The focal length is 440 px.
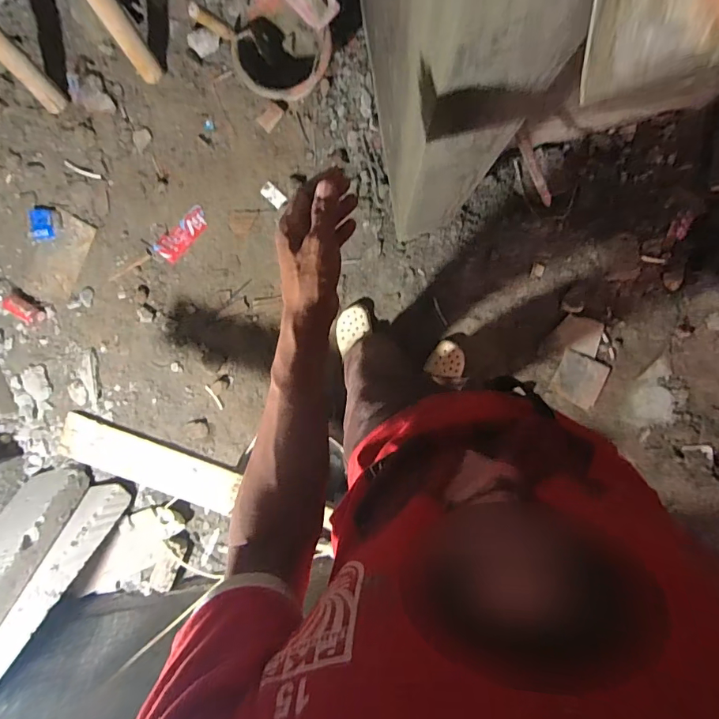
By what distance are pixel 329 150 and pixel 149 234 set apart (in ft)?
1.91

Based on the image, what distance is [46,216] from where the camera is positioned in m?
1.30

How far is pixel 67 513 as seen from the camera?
1222 mm

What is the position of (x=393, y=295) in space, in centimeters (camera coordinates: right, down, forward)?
(10.3, -19.0, 132.2)

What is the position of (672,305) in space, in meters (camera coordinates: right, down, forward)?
(0.885, -0.153, 1.252)

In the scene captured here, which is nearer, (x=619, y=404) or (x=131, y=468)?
(x=131, y=468)

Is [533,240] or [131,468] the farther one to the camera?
[533,240]

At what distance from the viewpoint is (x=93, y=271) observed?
132.9 cm

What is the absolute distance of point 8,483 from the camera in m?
1.29

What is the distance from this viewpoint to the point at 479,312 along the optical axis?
4.382ft

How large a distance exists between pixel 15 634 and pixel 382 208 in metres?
1.40

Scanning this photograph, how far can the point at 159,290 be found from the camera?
1.33 metres

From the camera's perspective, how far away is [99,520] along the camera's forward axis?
1.22 meters

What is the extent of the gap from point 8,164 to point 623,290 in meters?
1.81

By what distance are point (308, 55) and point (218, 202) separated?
464 mm

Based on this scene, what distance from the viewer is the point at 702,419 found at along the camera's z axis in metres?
1.25

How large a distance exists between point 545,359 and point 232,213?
1026mm

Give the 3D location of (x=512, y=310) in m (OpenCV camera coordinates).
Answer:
(0.460, -0.148, 1.333)

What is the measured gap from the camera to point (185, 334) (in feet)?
4.40

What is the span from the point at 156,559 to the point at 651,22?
1.56 meters
